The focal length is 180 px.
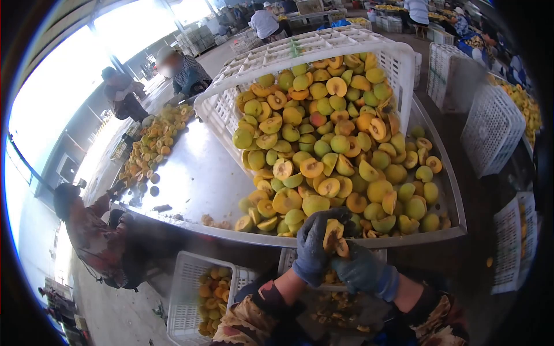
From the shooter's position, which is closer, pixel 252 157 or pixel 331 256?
pixel 331 256

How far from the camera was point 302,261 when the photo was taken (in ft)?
0.947

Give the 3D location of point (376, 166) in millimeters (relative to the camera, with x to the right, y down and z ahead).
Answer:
(282, -11, 444)

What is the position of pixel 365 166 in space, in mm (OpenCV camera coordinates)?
(224, -9, 410)

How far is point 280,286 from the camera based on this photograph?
0.285 metres

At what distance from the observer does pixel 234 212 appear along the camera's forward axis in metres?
0.579

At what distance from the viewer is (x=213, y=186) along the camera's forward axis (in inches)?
26.93

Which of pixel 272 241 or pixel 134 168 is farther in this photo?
pixel 134 168

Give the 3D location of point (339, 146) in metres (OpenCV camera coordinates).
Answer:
(0.169, -0.062, 0.451)

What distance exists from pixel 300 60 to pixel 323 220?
0.975ft

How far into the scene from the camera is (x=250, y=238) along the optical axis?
0.452m

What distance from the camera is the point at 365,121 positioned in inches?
18.33

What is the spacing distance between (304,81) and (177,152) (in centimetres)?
86.9

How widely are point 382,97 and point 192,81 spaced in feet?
5.238

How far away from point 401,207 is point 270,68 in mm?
455

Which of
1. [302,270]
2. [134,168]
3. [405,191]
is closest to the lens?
[302,270]

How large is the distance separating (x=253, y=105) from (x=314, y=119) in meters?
0.198

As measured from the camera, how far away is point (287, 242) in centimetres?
41.3

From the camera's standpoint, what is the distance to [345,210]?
12.08 inches

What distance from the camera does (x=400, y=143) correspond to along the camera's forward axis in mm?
423

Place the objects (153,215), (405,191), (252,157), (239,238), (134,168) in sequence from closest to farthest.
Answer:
(405,191) < (239,238) < (252,157) < (153,215) < (134,168)

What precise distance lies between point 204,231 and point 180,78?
173.4 cm
